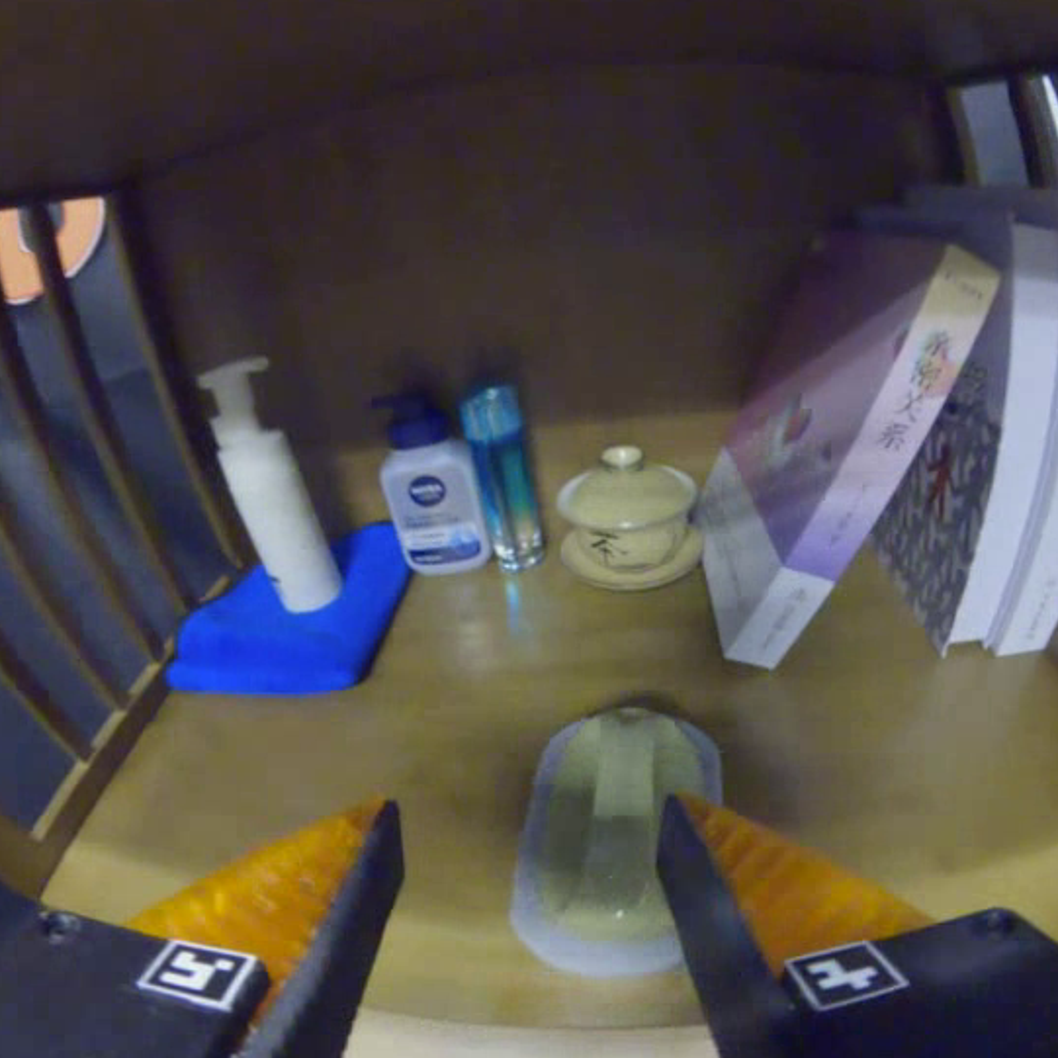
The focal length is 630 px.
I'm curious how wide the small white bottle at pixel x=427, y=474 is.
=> approx. 5.9 centimeters
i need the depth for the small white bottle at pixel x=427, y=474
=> approx. 37.1 centimeters
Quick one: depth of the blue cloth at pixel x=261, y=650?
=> approx. 33.5 centimeters
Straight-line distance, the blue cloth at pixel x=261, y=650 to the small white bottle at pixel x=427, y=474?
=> approx. 15.5 centimeters
